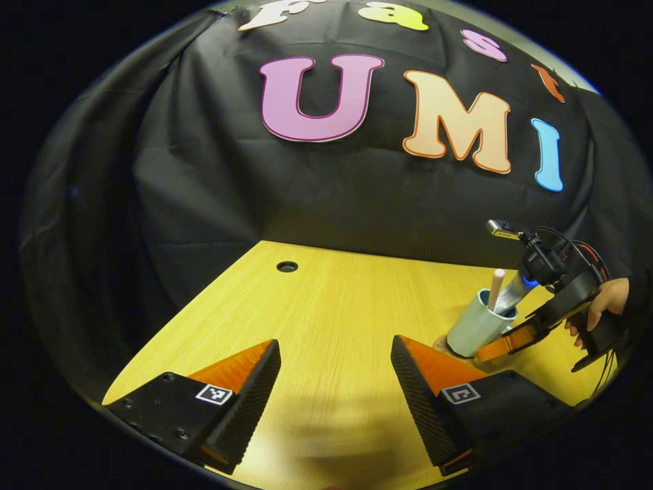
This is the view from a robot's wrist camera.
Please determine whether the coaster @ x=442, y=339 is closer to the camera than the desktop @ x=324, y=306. yes
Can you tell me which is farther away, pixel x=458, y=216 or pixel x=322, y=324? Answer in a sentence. Pixel x=458, y=216 is the farther one.
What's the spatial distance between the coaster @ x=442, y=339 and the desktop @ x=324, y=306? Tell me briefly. Just about 225 mm.
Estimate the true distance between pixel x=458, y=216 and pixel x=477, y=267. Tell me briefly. approx 214 mm
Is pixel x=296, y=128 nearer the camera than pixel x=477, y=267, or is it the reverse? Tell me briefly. pixel x=296, y=128
